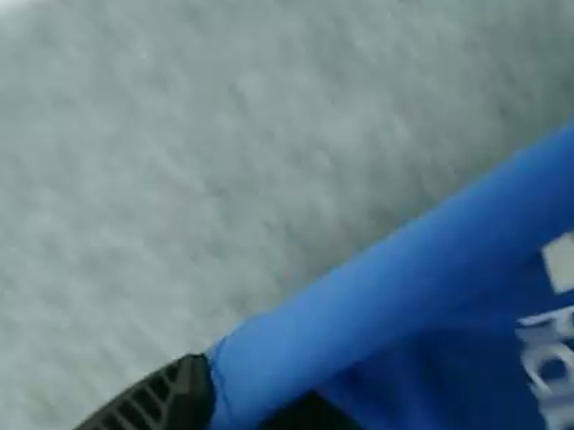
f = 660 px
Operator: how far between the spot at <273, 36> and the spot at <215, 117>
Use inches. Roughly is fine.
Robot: ~1 in
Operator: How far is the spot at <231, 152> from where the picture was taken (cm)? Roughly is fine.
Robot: ~18 cm
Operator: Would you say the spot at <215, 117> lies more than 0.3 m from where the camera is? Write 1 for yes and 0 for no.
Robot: 0
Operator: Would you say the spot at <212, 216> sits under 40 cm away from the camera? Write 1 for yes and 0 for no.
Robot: 1
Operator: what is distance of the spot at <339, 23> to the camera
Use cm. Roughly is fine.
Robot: ~18 cm
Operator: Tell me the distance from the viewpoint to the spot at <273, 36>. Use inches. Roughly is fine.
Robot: ~7 in
